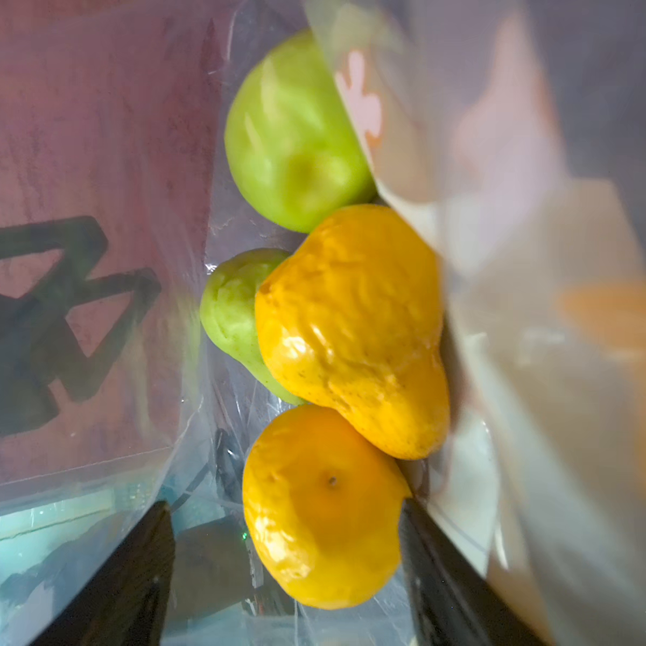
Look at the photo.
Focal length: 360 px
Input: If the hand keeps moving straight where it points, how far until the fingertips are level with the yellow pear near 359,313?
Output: 1.2 inches
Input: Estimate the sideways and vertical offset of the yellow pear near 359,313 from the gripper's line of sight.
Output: 0.8 inches right and 1.7 inches up
